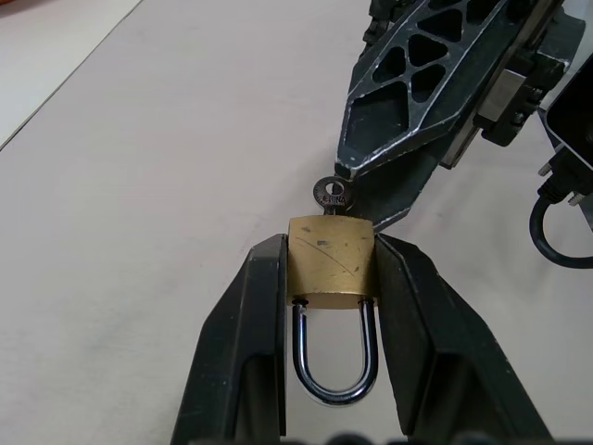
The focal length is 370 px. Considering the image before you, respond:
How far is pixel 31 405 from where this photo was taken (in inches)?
5.81

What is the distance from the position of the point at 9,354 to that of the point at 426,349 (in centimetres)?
18.2

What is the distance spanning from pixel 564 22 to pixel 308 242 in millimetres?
95

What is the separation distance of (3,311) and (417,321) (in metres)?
0.195

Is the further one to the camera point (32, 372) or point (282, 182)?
point (282, 182)

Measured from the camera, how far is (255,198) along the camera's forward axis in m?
0.224

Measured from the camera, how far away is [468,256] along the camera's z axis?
20.9cm

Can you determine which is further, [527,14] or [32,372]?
[32,372]

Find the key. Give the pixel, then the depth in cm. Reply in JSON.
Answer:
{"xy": [332, 196], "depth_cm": 9.8}

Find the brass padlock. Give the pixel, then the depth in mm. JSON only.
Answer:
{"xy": [332, 255], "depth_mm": 89}

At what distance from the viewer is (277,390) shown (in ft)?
0.207

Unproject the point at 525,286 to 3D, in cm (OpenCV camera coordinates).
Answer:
(12.6, 3.4, 19.9)

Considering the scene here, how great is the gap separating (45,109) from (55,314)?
176 mm

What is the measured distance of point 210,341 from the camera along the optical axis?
6.3 centimetres

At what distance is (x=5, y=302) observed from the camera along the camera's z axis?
17.4 cm

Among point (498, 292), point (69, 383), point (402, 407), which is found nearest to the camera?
point (402, 407)

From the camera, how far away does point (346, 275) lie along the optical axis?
0.287 feet

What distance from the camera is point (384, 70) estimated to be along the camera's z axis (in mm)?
91

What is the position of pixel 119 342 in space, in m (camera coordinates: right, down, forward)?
(-0.081, 0.054, 0.166)
